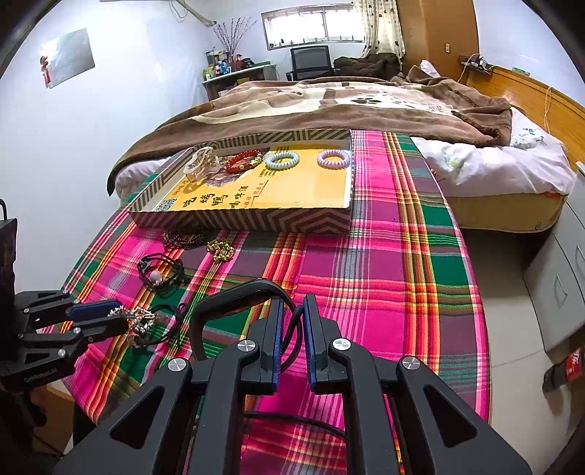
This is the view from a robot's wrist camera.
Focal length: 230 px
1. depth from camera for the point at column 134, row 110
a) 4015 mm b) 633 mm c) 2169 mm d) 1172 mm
d
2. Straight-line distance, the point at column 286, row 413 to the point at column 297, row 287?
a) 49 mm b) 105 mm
b
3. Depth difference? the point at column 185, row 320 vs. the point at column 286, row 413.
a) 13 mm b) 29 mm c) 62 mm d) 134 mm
c
